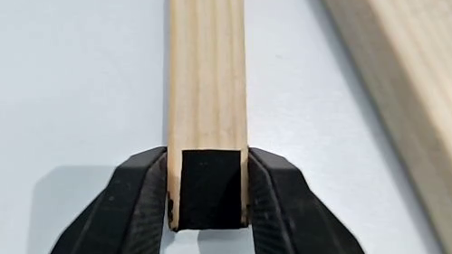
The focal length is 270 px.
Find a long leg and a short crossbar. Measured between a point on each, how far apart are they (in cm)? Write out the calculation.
Long leg: at (409, 85), depth ≈ 10.0 cm
Short crossbar: at (207, 41), depth ≈ 10.3 cm
Offset across the image ≈ 7.5 cm
Depth offset = 10.3 - 10.0 = 0.3 cm
Total distance = √(offset across the image² + depth offset²) = √(7.5² + 0.3²) = 7.5 cm
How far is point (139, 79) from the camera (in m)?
0.112
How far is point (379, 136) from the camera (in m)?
0.115
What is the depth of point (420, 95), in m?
0.098
